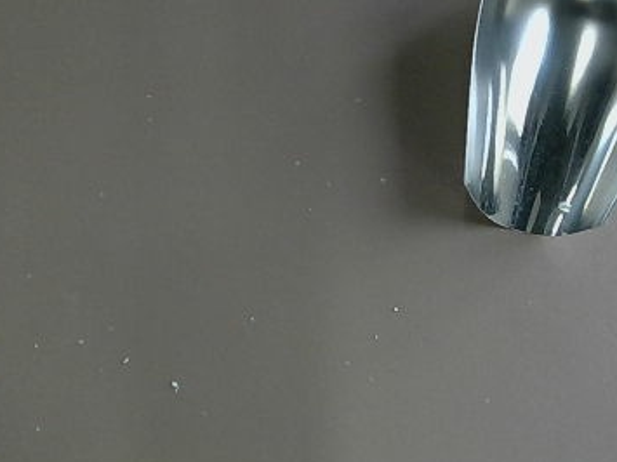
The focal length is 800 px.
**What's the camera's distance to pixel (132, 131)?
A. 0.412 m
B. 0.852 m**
A.

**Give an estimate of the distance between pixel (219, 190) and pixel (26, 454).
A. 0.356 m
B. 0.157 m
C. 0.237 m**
B.

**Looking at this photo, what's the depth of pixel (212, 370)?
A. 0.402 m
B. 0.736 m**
A.

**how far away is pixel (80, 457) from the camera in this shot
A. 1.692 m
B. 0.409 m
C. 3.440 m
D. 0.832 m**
B.

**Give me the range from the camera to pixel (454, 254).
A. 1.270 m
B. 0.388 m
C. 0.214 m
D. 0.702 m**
B.

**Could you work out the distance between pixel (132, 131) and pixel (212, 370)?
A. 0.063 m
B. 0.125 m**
B.

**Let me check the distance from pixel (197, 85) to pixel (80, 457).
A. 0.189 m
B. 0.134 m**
A.

